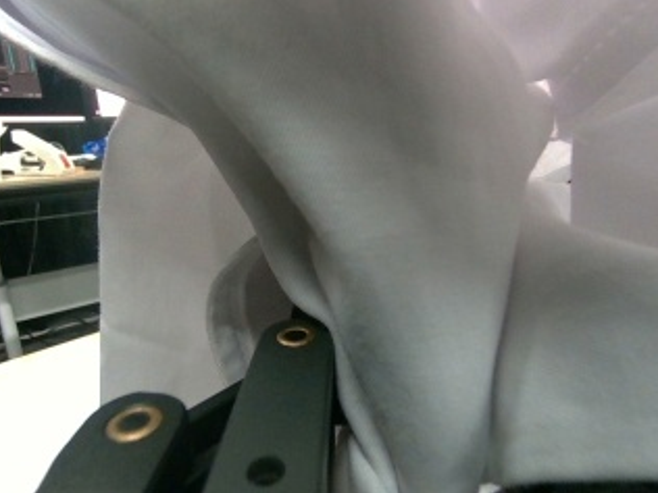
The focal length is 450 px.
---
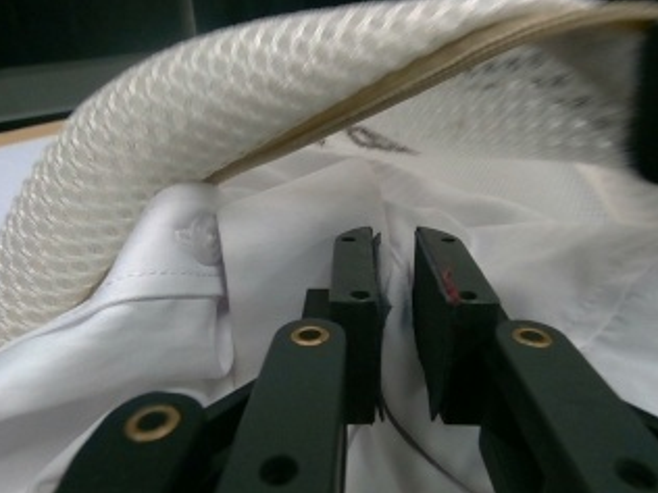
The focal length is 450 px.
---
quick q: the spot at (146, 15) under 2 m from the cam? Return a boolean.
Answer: True
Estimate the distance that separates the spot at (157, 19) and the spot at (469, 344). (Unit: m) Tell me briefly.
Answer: About 1.7 m apart.
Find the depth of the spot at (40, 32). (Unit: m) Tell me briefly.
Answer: It's about 1.3 m away.
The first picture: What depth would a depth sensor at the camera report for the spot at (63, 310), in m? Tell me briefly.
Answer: The spot at (63, 310) sits about 1.6 m away.
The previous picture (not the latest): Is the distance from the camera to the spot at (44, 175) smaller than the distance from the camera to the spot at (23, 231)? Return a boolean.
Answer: True
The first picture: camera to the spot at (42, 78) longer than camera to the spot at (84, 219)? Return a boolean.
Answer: False
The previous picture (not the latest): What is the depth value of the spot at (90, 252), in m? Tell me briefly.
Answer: The depth is 1.6 m.
